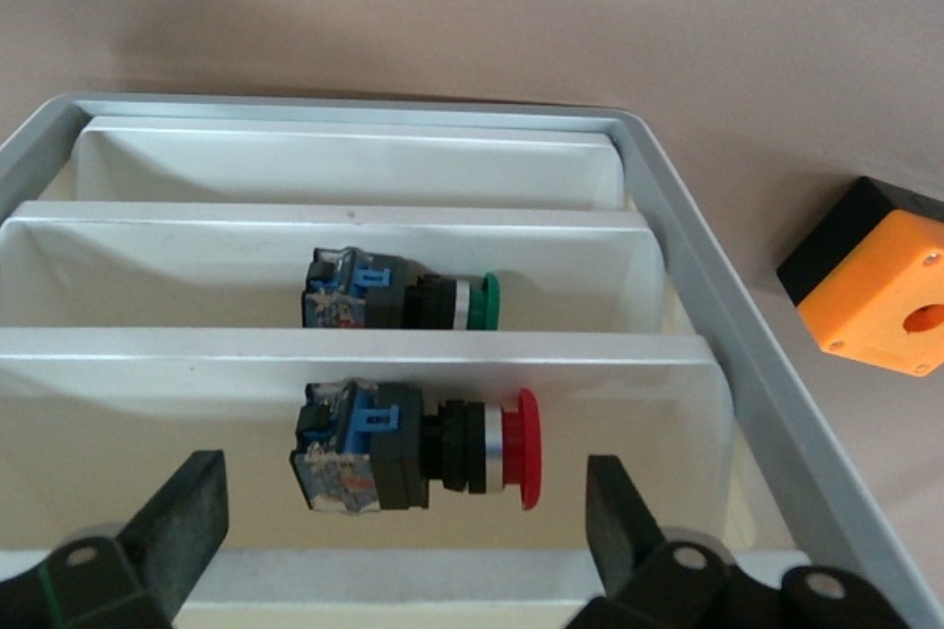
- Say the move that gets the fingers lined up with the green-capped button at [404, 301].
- 0.6 cm left / 3.8 cm up
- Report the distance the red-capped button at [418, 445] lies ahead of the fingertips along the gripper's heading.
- 2.4 cm
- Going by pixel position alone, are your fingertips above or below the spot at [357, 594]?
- above
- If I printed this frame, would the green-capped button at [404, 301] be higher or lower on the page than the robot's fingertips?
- higher
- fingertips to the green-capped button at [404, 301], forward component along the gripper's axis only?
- 7.7 cm
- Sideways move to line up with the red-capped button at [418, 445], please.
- 0.2 cm right
